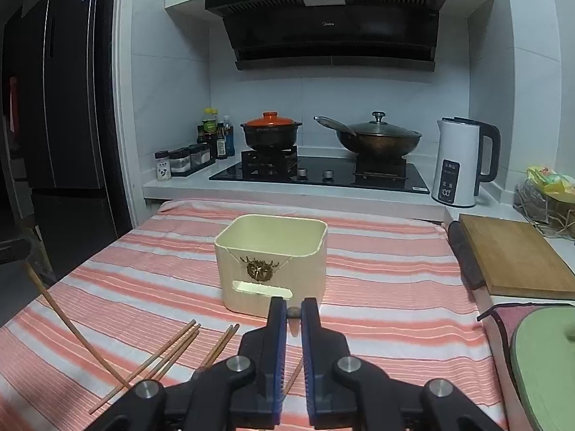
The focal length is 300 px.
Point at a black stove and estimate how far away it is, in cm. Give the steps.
Position in the image: (287, 168)
Opposite edges: (240, 162), (419, 173)
Span in pixels = √((419 − 240)² + (173 − 162)²) = 179 px
Actual span ≈ 68.9 cm
Depth = focal length × actual span ÷ span in pixels = 300 × 68.9 ÷ 179 = 115.5 cm
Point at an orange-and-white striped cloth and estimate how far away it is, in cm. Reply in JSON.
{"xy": [399, 301], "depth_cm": 47.8}
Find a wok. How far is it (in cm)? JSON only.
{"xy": [375, 140], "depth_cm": 90.8}
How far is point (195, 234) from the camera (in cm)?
74.4
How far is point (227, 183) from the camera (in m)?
0.97
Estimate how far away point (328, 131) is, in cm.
132.5
